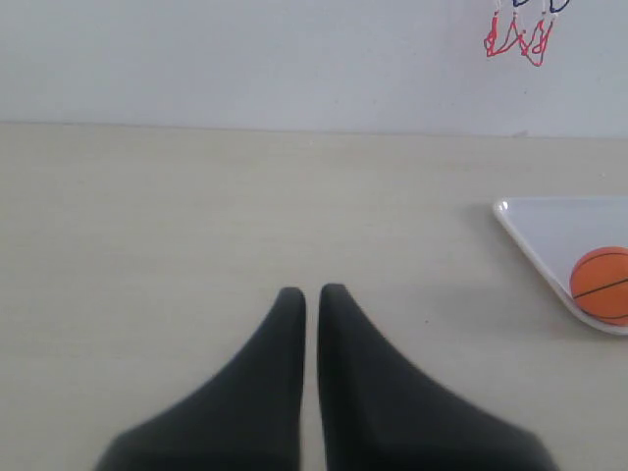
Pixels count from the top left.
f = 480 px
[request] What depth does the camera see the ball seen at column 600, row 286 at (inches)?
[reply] 15.0 inches
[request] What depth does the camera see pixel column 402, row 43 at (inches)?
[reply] 25.0 inches
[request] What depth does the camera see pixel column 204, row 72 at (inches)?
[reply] 25.5 inches
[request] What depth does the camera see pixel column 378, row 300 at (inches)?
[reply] 15.8 inches
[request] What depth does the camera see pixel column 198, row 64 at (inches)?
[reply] 25.3 inches
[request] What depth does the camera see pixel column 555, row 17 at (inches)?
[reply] 24.3 inches
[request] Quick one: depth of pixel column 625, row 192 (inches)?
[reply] 23.4 inches
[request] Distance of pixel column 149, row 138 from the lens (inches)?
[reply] 25.7 inches
